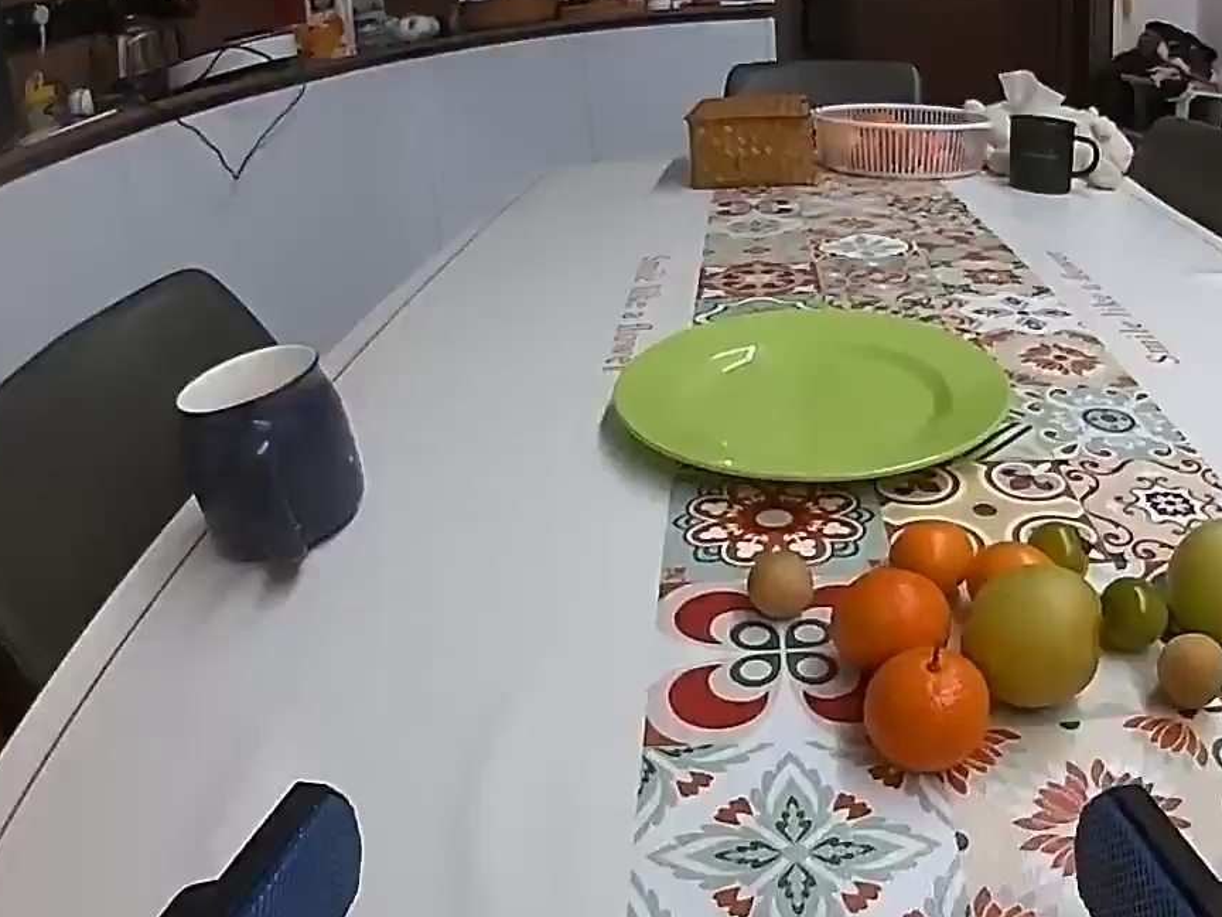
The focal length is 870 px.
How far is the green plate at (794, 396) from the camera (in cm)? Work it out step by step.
Physical size ≈ 21.8 cm
Opposite edges: (614, 394), (1009, 394)
Apparent size = 1009 − 614 = 395 px
Distance = focal length × physical size / apparent size = 870 × 21.8 / 395 = 48.0 cm
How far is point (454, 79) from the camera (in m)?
1.884
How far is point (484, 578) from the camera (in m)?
0.378
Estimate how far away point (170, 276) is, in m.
0.562
